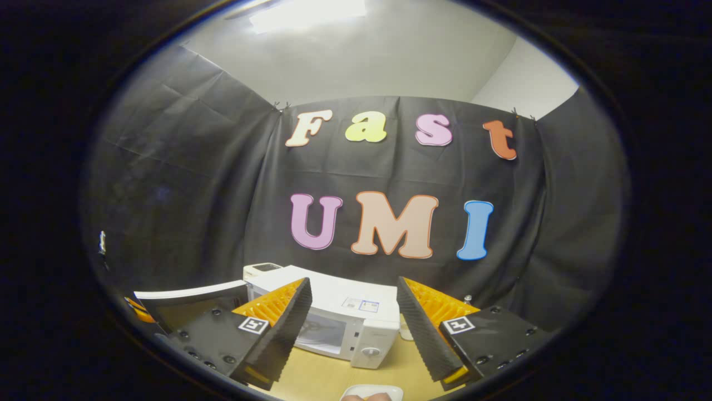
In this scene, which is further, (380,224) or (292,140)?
(292,140)

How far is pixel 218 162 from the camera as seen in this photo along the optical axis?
793mm

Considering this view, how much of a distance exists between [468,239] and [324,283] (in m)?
0.65

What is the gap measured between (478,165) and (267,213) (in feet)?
3.85

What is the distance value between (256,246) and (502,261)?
1.35 metres

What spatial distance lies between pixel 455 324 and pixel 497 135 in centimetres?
109.3

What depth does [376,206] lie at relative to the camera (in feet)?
2.67

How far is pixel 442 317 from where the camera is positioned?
8.0 cm

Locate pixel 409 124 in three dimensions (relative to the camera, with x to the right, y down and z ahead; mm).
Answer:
(282, -492, 856)

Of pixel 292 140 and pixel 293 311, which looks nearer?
pixel 293 311

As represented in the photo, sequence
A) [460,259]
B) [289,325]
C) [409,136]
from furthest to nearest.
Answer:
[409,136], [460,259], [289,325]

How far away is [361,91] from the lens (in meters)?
1.73

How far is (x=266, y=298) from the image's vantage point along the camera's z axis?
3.93 inches

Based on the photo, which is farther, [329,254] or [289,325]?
[329,254]

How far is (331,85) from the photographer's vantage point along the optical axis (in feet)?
5.67

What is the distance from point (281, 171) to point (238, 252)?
2.104ft

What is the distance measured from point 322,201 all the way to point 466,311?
83.9 centimetres

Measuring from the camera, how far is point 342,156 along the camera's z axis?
900 millimetres

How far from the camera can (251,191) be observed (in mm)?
969

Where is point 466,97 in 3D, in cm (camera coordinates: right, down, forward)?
(143.8, -158.5, 161.4)

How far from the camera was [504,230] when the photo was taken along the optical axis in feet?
2.14

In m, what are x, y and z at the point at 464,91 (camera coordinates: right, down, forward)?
(1.355, -1.619, 1.510)

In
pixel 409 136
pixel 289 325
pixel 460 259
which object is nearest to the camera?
pixel 289 325
